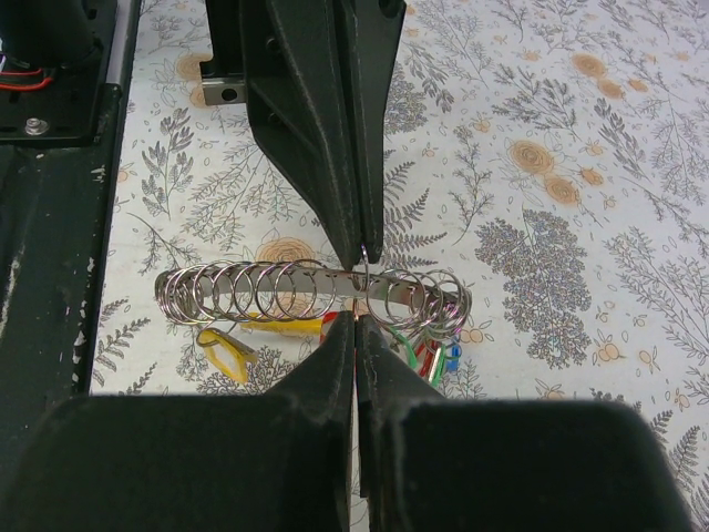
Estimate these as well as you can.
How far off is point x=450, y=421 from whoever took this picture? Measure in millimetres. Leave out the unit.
33
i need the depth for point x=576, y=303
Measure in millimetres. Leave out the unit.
306
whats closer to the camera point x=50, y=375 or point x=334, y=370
point x=334, y=370
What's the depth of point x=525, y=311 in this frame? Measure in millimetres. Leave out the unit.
296
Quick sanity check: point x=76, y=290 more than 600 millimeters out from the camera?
No.
